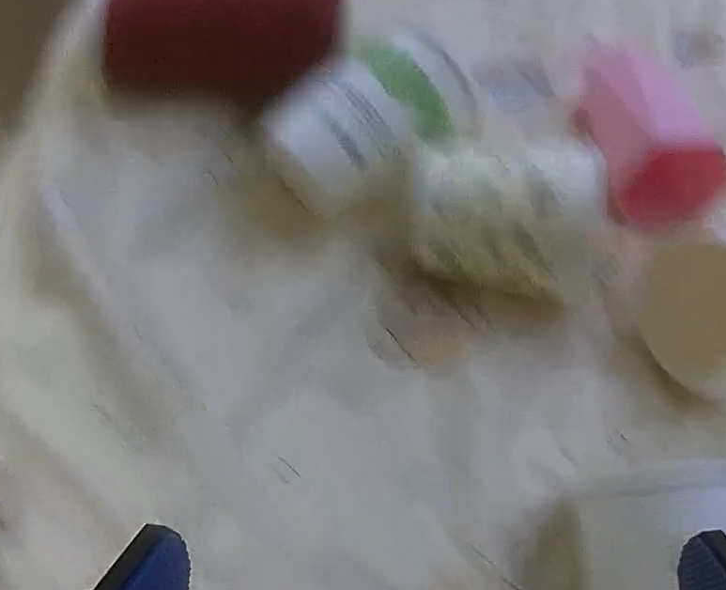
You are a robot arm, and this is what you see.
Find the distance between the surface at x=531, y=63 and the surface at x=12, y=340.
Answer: 32.2 centimeters.
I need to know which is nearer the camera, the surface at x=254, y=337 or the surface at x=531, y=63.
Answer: The surface at x=254, y=337.
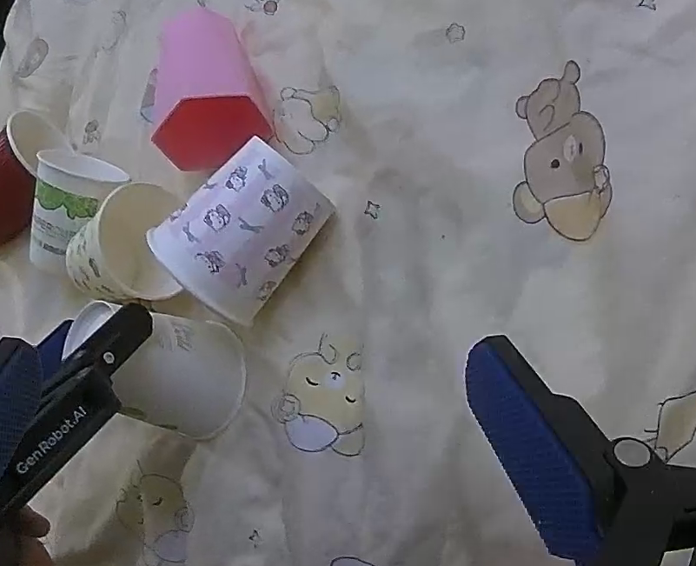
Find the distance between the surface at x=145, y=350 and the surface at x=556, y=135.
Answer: 20.6 centimeters.
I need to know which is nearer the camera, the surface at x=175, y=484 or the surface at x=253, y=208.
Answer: The surface at x=253, y=208.
